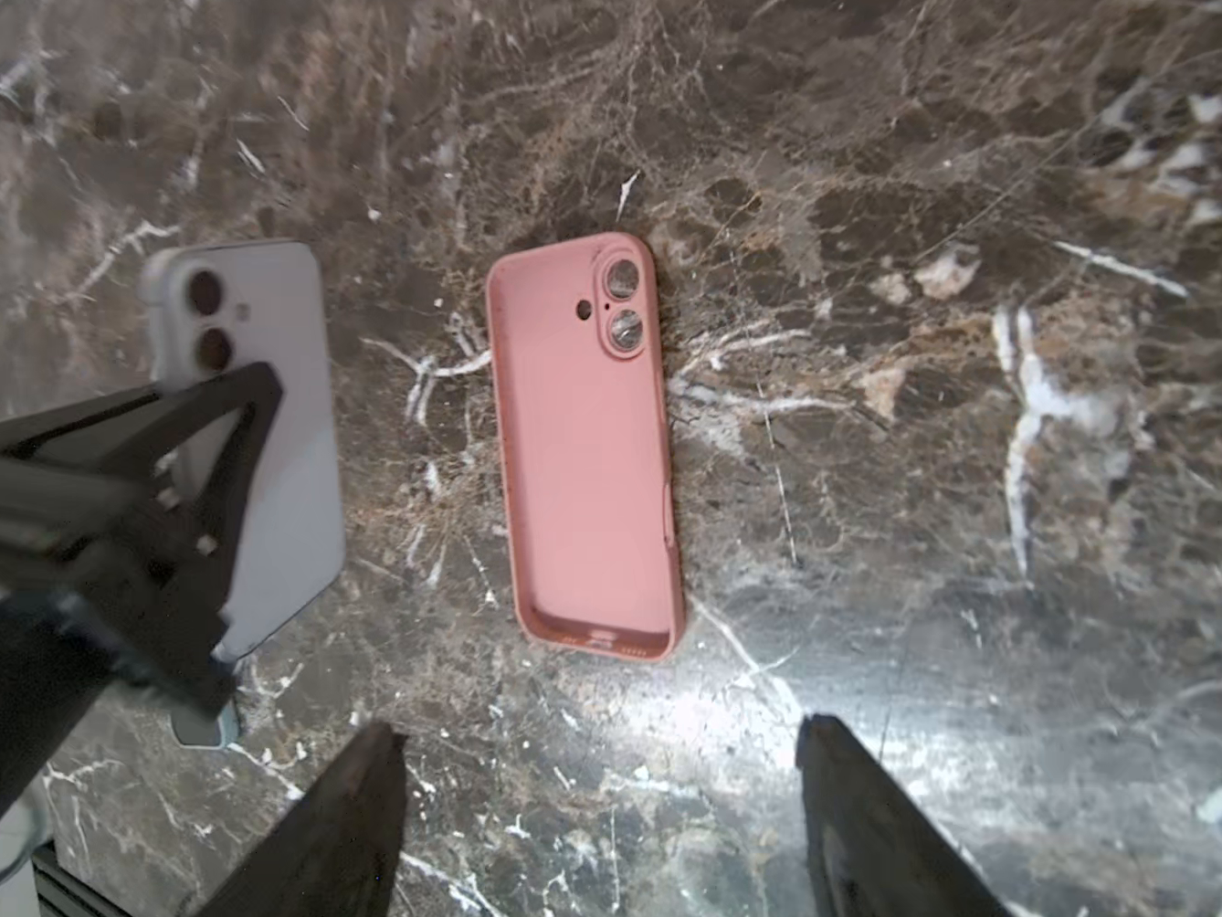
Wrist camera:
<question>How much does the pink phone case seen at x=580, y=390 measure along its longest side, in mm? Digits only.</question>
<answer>153</answer>
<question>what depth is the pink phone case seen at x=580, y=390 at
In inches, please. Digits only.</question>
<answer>9.5</answer>
